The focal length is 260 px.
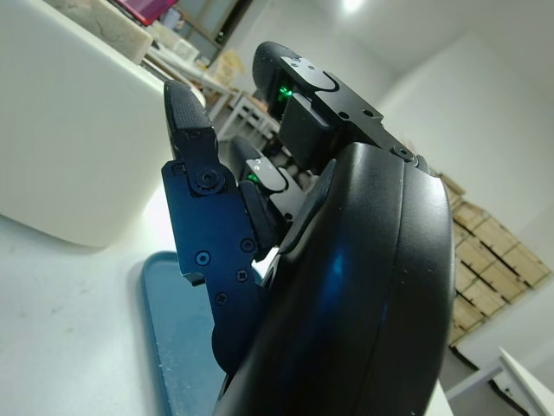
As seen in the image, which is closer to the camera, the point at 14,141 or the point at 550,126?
the point at 14,141

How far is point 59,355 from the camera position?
16.4 centimetres

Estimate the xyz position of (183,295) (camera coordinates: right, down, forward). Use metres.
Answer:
(-0.086, 0.094, 0.266)

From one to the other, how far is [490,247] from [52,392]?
4.00 metres

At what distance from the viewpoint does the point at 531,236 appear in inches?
121.39

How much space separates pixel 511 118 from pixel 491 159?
0.56 metres

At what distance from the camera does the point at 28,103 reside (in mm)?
168

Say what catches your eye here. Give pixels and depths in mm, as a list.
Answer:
- toaster (70, 130): 182 mm

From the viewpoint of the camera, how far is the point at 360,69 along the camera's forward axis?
415.6 centimetres

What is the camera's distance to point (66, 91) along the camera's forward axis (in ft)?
0.56

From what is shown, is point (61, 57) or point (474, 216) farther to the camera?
point (474, 216)

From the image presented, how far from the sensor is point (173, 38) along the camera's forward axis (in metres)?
1.65

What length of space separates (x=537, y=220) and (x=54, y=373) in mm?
4531

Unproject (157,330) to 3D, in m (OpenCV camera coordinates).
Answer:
(-0.092, 0.106, 0.216)

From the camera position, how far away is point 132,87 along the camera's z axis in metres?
0.18

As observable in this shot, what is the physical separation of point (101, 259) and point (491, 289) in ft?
13.37

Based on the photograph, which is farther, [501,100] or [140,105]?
[501,100]

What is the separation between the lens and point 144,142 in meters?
0.20
